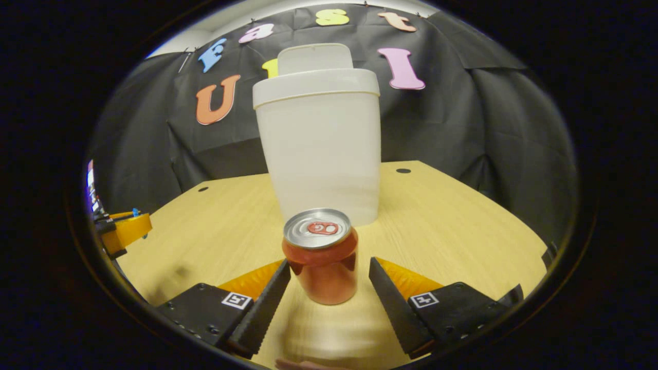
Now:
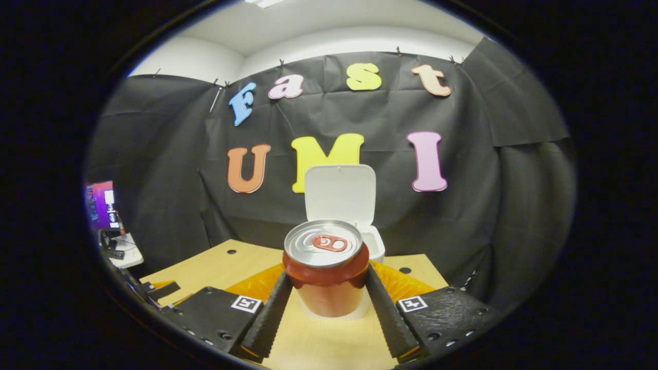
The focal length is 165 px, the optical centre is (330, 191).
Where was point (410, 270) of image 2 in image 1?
[408, 170]
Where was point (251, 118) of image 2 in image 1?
[221, 62]
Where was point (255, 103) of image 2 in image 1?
[225, 50]
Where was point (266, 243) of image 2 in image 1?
[237, 171]
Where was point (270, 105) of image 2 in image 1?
[240, 47]
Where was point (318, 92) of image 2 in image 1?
[289, 30]
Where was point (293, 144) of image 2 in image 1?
[263, 66]
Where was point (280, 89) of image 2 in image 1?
[251, 35]
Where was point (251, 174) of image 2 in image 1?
[220, 103]
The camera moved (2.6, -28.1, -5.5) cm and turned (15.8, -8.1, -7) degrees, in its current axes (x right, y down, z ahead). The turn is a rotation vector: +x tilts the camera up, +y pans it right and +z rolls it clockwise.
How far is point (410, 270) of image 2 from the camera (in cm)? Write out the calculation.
Match in image 1: (408, 170)
Lens distortion: too large to triangulate
Depth: about 56.3 cm
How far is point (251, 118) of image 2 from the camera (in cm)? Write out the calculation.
Match in image 1: (221, 62)
Lens distortion: too large to triangulate
Depth: about 83.7 cm
